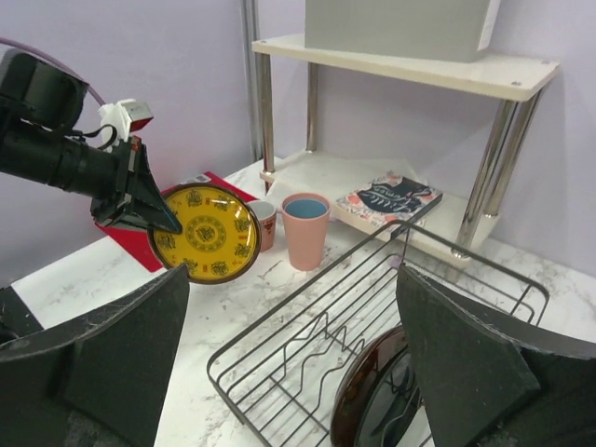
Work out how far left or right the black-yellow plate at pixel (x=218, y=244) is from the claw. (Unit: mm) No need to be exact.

left 104 mm

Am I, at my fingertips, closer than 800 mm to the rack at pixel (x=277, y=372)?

yes

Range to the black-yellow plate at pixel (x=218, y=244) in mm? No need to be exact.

501 mm

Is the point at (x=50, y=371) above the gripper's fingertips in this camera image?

no

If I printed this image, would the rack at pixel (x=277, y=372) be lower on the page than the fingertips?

yes

